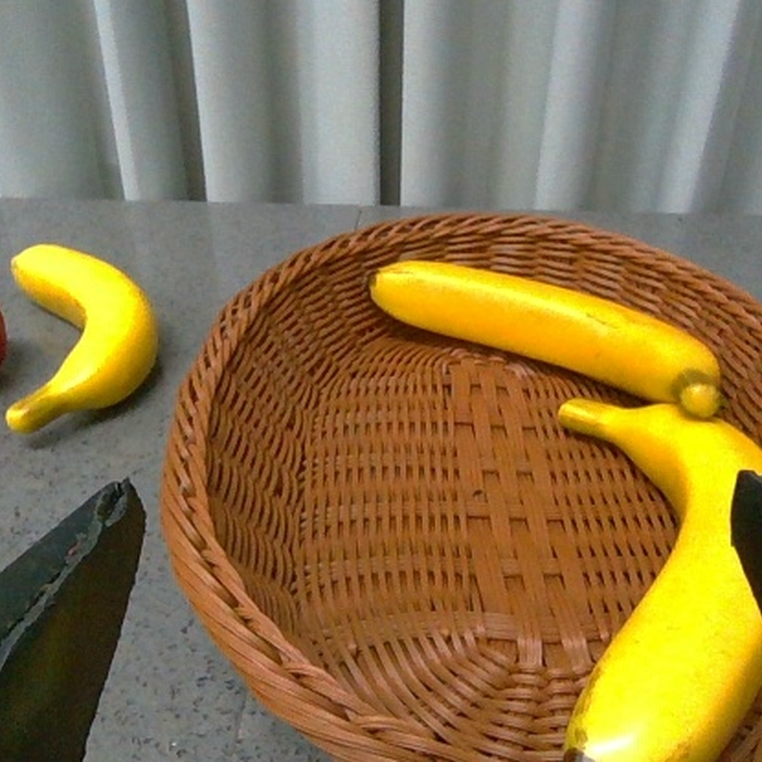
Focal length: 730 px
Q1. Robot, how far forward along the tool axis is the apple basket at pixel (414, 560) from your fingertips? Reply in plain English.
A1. Approx. 122 millimetres.

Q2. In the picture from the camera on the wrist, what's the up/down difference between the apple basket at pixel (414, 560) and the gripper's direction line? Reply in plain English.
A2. Estimate: 147 millimetres down.

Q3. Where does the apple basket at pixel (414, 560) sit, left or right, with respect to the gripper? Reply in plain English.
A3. Right, as far as I can tell.

